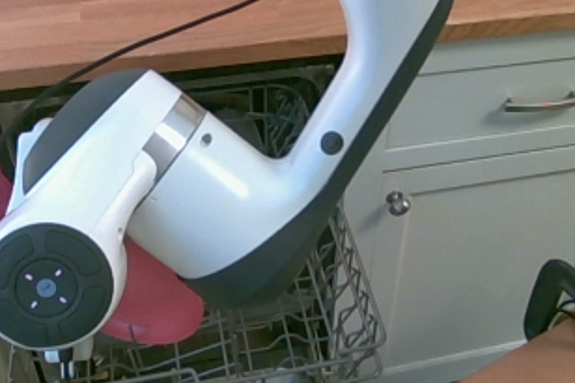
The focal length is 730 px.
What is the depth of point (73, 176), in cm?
41.6
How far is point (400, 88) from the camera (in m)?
0.423
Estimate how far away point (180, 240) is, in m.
0.450
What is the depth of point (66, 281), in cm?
39.4
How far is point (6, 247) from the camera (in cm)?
39.0
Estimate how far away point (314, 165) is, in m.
0.444
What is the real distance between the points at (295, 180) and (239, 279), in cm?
7.1
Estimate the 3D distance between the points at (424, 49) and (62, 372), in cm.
35.9
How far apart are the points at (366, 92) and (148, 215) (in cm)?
15.1
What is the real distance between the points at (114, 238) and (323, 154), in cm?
13.1
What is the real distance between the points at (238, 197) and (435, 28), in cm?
15.4
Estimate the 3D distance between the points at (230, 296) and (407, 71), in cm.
17.7
